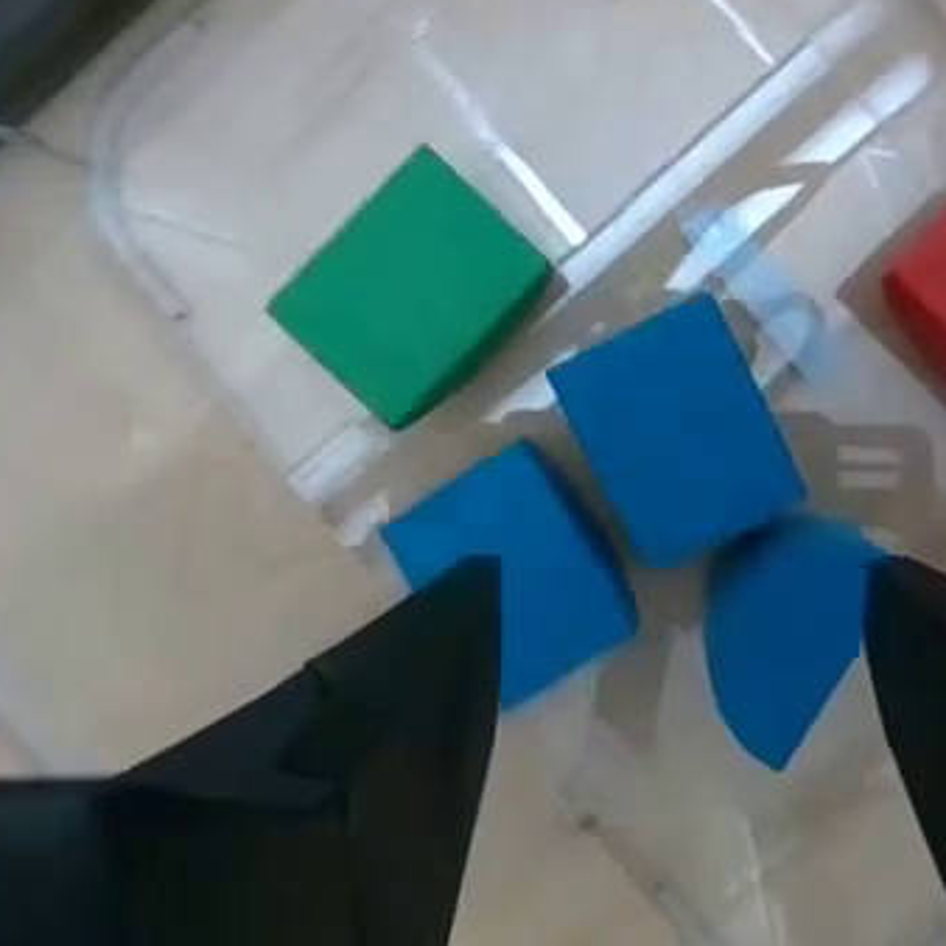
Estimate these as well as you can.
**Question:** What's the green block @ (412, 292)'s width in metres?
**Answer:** 0.040 m

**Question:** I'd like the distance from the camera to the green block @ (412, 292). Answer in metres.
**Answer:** 0.154 m

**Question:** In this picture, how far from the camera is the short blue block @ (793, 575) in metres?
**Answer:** 0.141 m

